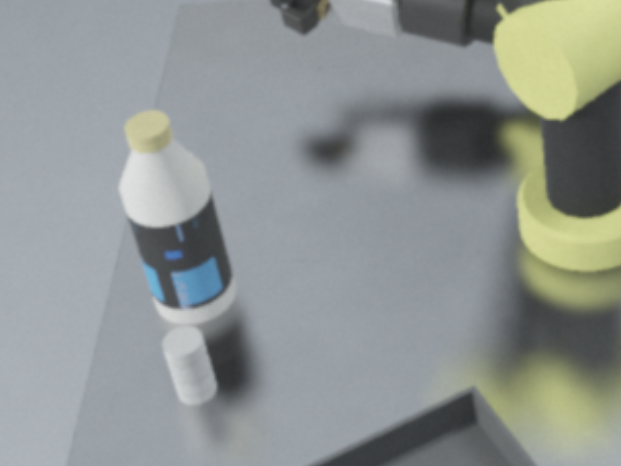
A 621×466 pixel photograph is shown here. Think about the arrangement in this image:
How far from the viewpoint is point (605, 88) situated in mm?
1020

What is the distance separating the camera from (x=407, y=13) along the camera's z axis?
4.073 ft

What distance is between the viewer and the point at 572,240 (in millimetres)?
1091

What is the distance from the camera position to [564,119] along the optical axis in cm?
104.5

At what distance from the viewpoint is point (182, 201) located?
1.06m

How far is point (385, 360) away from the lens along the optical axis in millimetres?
1080

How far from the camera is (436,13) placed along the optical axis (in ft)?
4.04

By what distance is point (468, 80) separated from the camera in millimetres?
1298
